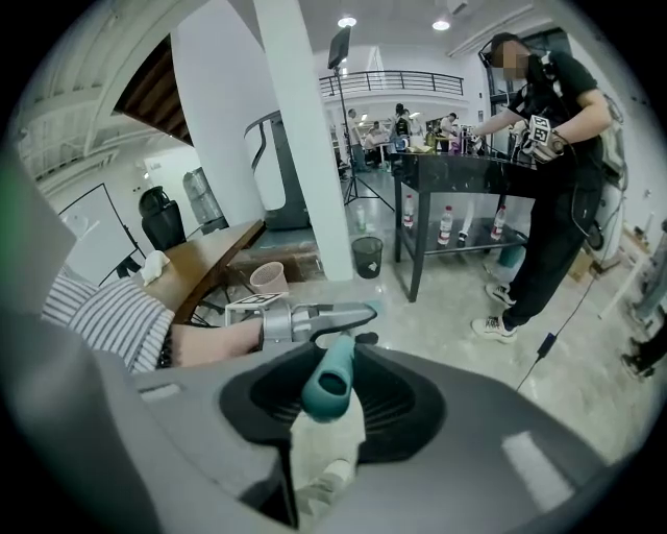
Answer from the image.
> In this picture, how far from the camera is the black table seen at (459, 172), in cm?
47.2 cm.
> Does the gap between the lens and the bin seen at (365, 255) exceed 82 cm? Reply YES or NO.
YES.
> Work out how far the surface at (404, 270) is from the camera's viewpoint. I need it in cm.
124.7 cm.
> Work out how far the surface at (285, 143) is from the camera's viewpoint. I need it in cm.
105.0 cm.
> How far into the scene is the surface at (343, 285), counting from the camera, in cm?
126.0 cm.
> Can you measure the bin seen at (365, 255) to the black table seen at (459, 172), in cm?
76.6 cm.
